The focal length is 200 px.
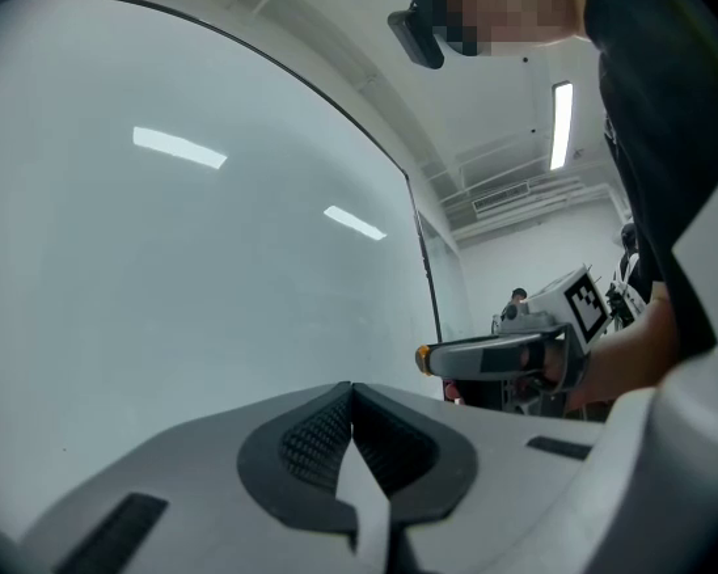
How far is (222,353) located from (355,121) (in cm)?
51.9

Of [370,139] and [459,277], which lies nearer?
[370,139]

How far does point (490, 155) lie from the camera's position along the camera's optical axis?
2.299 metres

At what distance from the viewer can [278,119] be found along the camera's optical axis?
204 mm

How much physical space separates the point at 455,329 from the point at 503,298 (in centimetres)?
165.6

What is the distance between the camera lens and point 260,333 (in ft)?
0.477

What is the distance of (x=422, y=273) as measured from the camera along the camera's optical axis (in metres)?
0.442

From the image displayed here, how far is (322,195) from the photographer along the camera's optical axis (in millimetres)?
240

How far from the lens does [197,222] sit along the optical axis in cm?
12.2

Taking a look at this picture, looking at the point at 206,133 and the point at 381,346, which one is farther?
the point at 381,346

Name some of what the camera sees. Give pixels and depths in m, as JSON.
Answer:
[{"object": "orange magnet", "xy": [422, 359], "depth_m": 0.164}]

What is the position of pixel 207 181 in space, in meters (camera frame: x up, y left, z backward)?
(0.090, 0.128, -0.131)

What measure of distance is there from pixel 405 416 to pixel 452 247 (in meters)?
3.425

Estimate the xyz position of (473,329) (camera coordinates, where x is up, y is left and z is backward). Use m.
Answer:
(-0.728, -1.960, -3.087)

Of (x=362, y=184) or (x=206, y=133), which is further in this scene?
(x=362, y=184)

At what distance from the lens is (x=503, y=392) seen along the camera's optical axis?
169 millimetres

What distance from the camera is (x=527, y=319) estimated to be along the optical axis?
173 millimetres

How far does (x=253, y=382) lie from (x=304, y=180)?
0.224 metres
